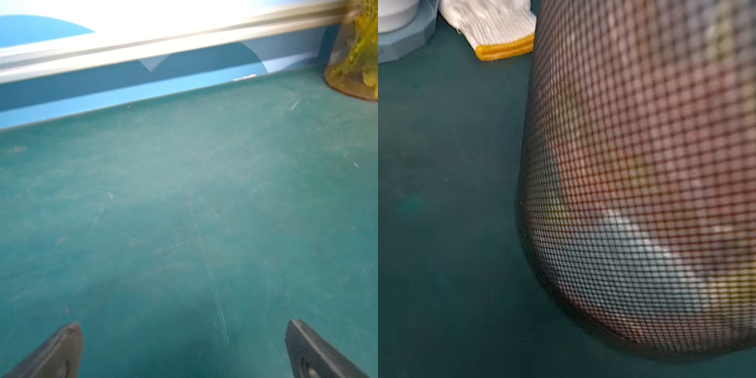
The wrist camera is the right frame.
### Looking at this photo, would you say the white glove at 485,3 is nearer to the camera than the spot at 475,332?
No.

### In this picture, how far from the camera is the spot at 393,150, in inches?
Approximately 10.2 in.

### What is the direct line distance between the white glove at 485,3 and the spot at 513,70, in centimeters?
Approximately 7.3 cm.

